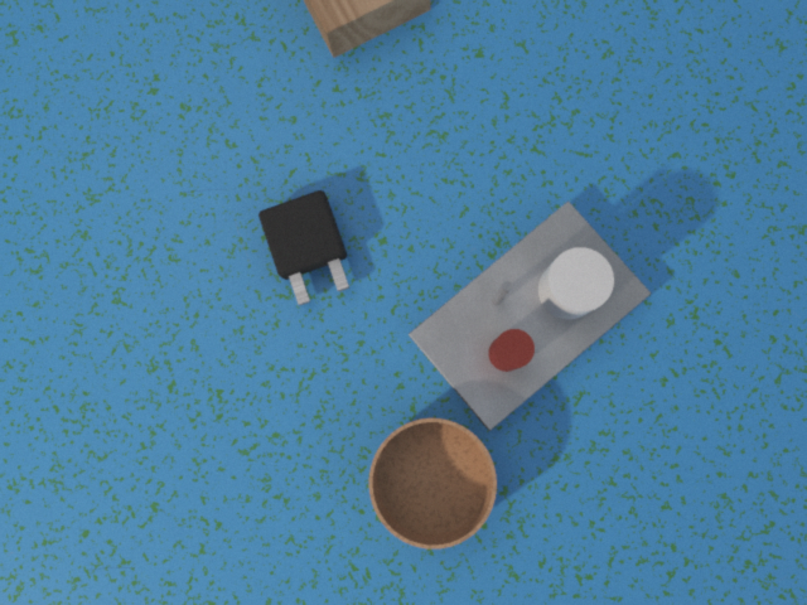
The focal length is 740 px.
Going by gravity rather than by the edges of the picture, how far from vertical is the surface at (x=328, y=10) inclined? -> roughly 90°
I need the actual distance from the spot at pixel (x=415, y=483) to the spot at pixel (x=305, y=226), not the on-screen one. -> roughly 14.6 cm
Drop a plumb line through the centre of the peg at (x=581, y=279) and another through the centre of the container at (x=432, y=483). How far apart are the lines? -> roughly 12.0 cm
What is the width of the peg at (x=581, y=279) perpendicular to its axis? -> roughly 3.1 cm
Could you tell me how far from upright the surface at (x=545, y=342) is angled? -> roughly 90°
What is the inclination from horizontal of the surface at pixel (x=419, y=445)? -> roughly 0°
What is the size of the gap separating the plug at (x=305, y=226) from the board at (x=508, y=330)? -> roughly 4.0 cm
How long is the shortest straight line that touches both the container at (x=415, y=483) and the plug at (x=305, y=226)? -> roughly 7.7 cm
